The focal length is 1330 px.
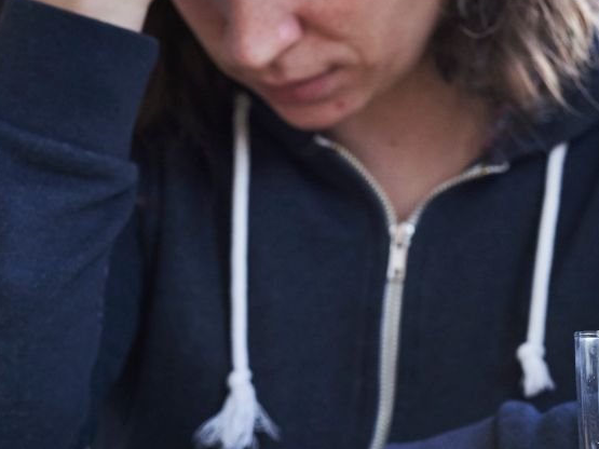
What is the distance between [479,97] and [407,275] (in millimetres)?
184

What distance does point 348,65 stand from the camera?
108cm

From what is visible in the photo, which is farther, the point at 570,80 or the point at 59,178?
the point at 570,80

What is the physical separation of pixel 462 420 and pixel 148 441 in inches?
11.4

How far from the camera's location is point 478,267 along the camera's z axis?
3.77 ft

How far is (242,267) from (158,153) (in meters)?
0.15

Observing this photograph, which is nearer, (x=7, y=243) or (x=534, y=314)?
(x=7, y=243)

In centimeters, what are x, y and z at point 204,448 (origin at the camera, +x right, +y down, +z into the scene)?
(-8, 19, 116)

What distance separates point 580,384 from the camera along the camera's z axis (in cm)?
60

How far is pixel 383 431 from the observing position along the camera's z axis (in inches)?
44.3

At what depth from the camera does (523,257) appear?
1.15m

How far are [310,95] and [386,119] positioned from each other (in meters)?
0.17

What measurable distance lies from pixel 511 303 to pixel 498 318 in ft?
0.06

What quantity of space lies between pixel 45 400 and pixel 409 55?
1.36 feet

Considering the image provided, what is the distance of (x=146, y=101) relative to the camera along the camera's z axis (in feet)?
4.11

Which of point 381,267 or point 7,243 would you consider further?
point 381,267

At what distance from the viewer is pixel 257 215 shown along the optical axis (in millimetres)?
1215

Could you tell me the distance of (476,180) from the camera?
1170 mm

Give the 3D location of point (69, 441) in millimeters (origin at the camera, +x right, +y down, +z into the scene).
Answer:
(-174, 165, 1014)

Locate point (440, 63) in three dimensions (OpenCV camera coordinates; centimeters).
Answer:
(13, -15, 120)

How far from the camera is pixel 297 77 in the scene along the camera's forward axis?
1064 mm
